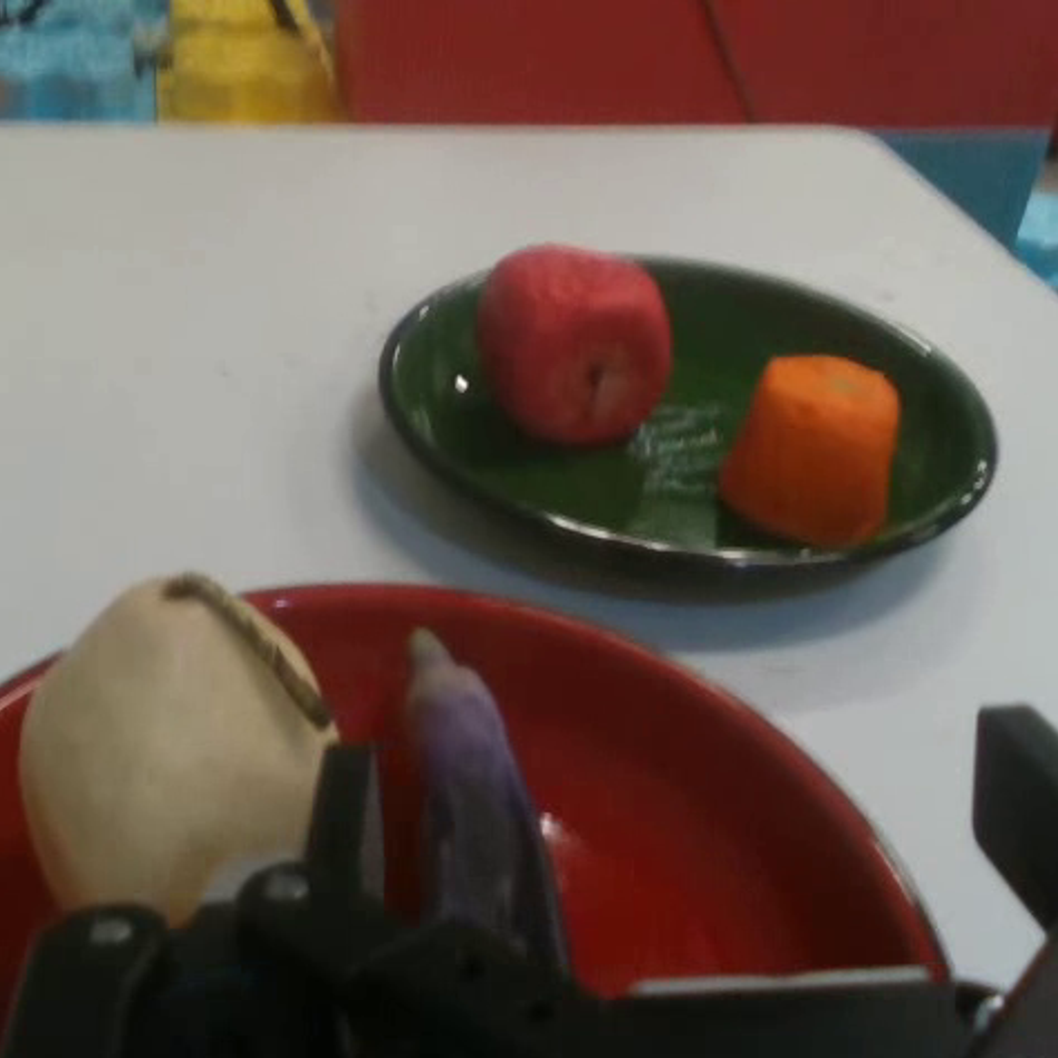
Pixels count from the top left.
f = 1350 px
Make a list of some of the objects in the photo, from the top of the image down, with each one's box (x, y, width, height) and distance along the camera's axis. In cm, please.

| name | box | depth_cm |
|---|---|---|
| yellow plastic block | [167, 29, 172, 94] | 101.8 |
| yellow plastic block | [154, 62, 22, 59] | 106.6 |
| blue plastic block | [877, 127, 172, 121] | 117.0 |
| red apple | [478, 246, 194, 198] | 47.9 |
| green oval plate | [379, 259, 619, 312] | 48.5 |
| orange plastic block | [719, 355, 181, 192] | 45.0 |
| beige round vegetable | [20, 574, 317, 350] | 27.1 |
| purple eggplant | [404, 629, 165, 344] | 30.3 |

